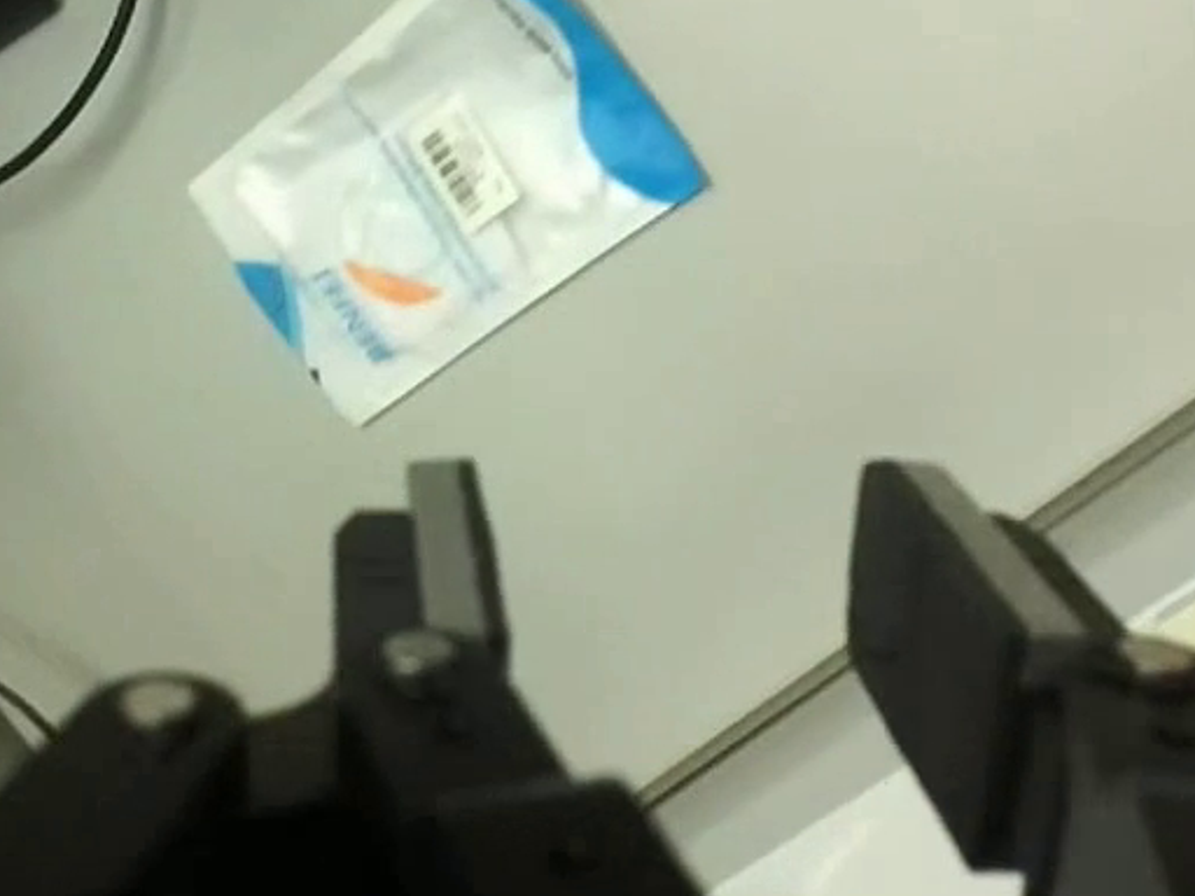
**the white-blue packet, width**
approximately 135 mm

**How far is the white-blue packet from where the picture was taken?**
approximately 720 mm

